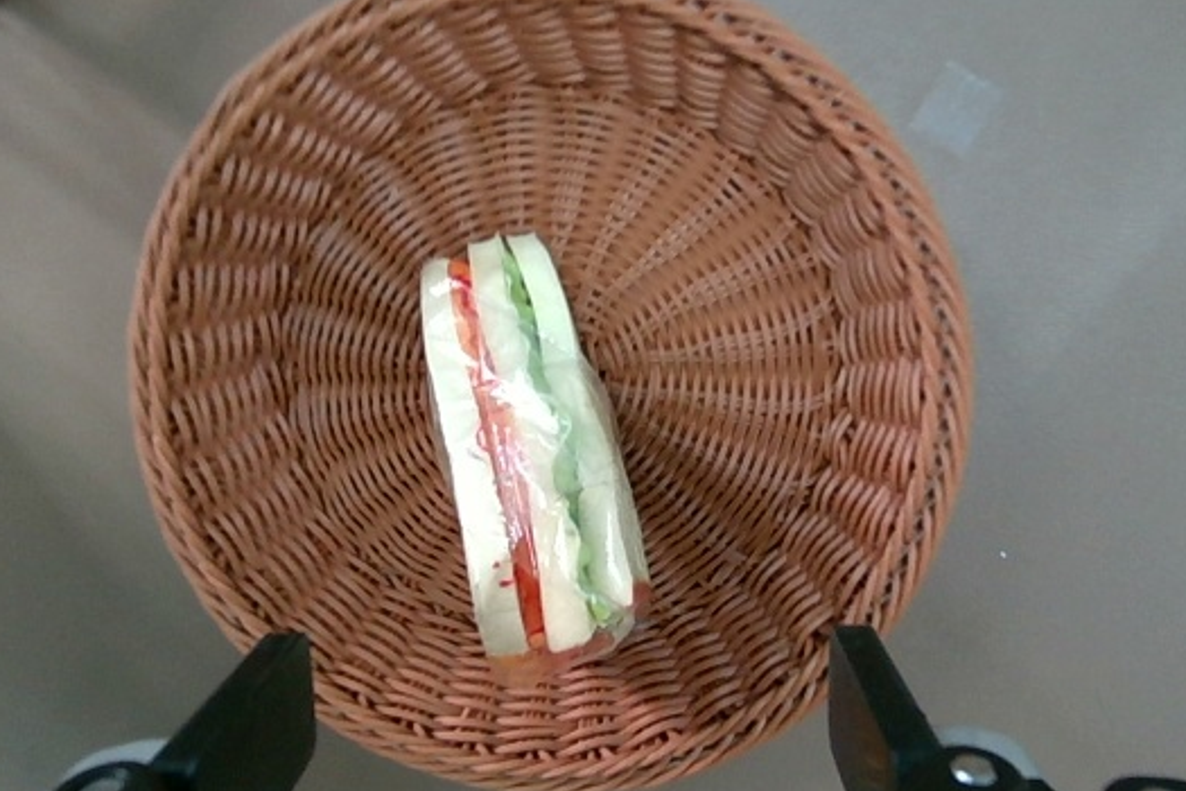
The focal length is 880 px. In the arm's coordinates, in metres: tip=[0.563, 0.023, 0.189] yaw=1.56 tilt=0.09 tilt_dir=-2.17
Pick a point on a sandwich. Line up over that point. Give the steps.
Sandwich: pixel (536, 466)
Spot straight below the gripper: (615, 450)
Error right in the picture ≈ -0.023 m
Error up in the picture ≈ -0.002 m
Picture right, in the arm's axes = (cos(yaw), sin(yaw)) = (cos(1.56), sin(1.56)) = (0.011, 1.000)
Picture up, in the arm's axes = (-sin(yaw), cos(yaw)) = (-1.000, 0.011)
Move = error right × picture right + error up × picture up = -0.023 × (0.011, 1.000) + (-0.002) × (-1.000, 0.011) = (0.002, -0.023) m
Target = tip + move = (0.563, 0.023) + (0.002, -0.023) = (0.565, 0.000) m
Distance to move = √(0.002² + (-0.023)²) = 0.023 m
Lined up already (within 0.02 m)? 0.023 ≥ 0.02, so no
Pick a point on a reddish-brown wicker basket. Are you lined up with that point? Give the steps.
Reddish-brown wicker basket: pixel (730, 211)
Spot straight below the gripper: (615, 450)
Error right in the picture ≈ 0.038 m
Error up in the picture ≈ 0.072 m
Picture right, in the arm's axes = (cos(yaw), sin(yaw)) = (cos(1.56), sin(1.56)) = (0.011, 1.000)
Picture up, in the arm's axes = (-sin(yaw), cos(yaw)) = (-1.000, 0.011)
Move = error right × picture right + error up × picture up = 0.038 × (0.011, 1.000) + 0.072 × (-1.000, 0.011) = (-0.072, 0.039) m
Target = tip + move = (0.563, 0.023) + (-0.072, 0.039) = (0.491, 0.062) m
Distance to move = √((-0.072)² + 0.039²) = 0.082 m
Lined up (within 0.02 m)? 0.082 ≥ 0.02, so no
